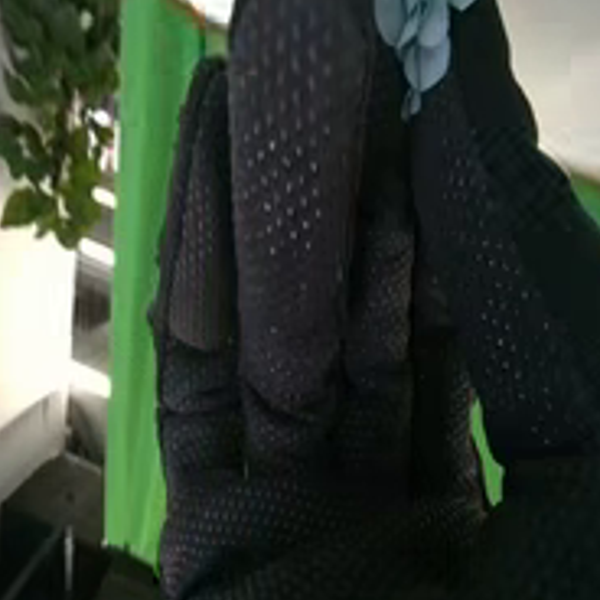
- What's the extra depth of point x=24, y=591 beyond point x=112, y=347?
- Depth difference is 1.47 m.
- Depth to point x=37, y=105, please.
- Depth: 2.51 m.
- For this image, determine the depth of point x=63, y=347.
- Point x=63, y=347 sits about 3.43 m away.
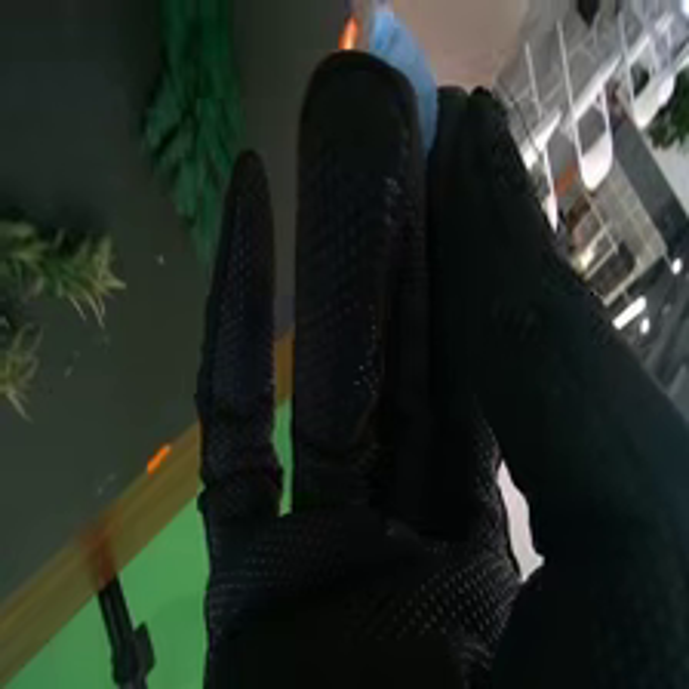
- What's the extra depth of point x=99, y=589 beyond the dark green frond located at x=192, y=115?
- Depth difference is 0.23 m.
- Depth to point x=644, y=183, please.
- Depth: 4.07 m.
- For this image, determine the depth of the paler sprig located at x=50, y=275.
- The paler sprig located at x=50, y=275 sits about 0.14 m away.
